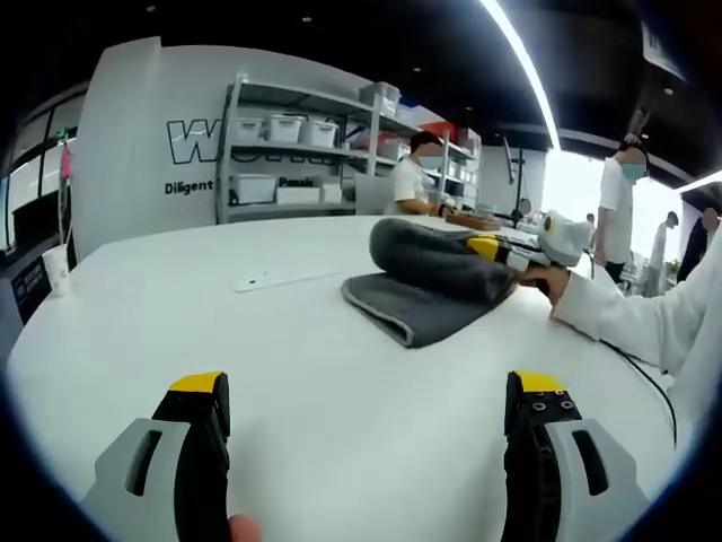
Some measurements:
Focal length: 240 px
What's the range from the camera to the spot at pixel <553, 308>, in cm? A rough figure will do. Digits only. 28
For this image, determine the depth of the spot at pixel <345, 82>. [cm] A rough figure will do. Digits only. 250
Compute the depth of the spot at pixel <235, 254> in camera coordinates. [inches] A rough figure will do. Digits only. 18
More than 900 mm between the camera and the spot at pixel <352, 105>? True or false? true
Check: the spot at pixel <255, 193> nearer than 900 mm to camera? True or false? false
